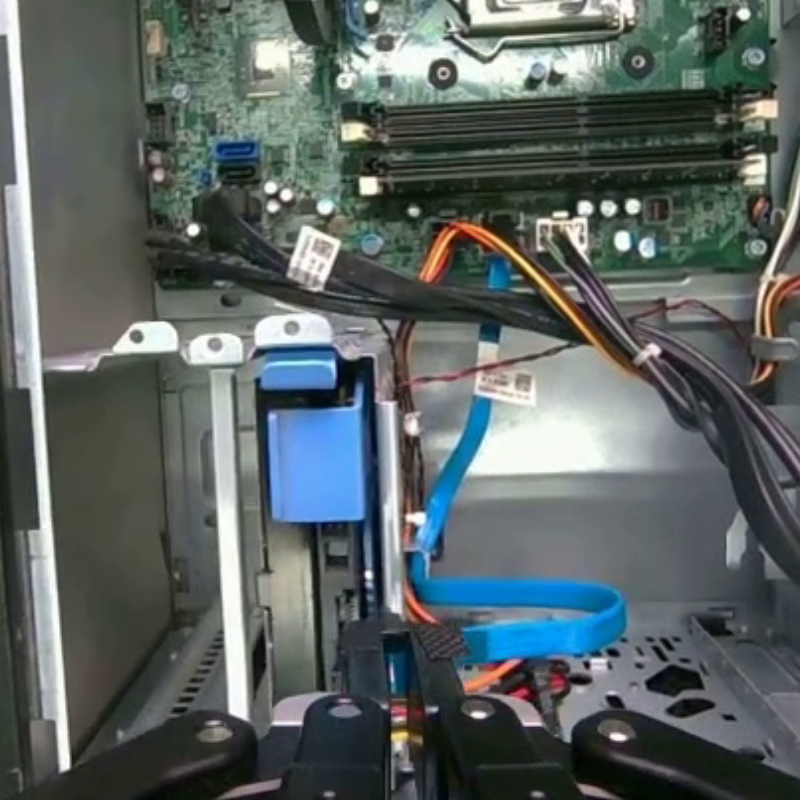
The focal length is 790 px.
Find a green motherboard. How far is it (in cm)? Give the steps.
Position in the image: (586, 102)
Endpoints: (143, 71), (769, 71)
Size in the image = 769 − 143 = 626 px
True size ≈ 24.7 cm
Depth = focal length × true size / size in the image = 790 × 24.7 / 626 = 31.2 cm
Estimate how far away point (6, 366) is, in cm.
17.4
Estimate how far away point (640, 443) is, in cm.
33.3
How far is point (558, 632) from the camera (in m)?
0.173
